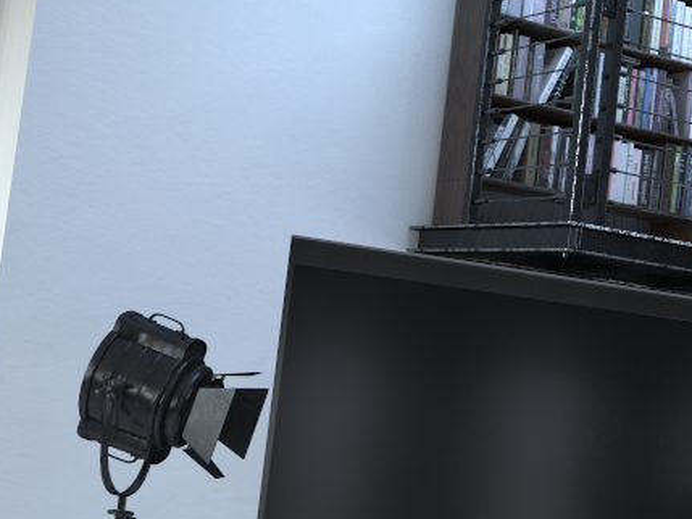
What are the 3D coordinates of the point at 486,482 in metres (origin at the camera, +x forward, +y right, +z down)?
(5.47, 0.54, 0.86)

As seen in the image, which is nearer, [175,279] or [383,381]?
[175,279]

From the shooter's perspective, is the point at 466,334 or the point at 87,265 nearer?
the point at 87,265

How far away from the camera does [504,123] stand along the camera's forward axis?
5051 mm

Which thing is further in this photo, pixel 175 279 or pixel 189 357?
pixel 175 279

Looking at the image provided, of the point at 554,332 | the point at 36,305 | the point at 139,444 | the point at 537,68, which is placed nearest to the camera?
the point at 139,444

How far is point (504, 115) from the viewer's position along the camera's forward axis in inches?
201

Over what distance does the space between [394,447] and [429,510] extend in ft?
0.95

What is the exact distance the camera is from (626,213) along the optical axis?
5.50 meters

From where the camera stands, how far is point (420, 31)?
518 centimetres

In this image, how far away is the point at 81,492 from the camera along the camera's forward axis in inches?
181

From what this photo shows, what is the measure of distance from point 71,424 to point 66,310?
14.2 inches

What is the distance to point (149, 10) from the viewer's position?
4684mm

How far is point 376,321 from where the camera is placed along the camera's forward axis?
17.2ft

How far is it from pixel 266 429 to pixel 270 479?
234mm

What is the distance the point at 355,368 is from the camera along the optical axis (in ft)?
17.0

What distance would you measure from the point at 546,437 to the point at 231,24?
2049 mm

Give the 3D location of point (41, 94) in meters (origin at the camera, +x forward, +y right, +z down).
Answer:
(4.52, -0.95, -0.52)

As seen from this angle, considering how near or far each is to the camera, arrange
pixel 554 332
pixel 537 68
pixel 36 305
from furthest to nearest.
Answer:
pixel 554 332 → pixel 537 68 → pixel 36 305

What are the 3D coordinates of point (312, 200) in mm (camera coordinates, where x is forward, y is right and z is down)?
(4974, -116, -205)

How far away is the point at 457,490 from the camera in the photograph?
17.7 feet

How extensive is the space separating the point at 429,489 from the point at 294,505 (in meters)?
0.56

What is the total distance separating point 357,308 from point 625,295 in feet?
4.09
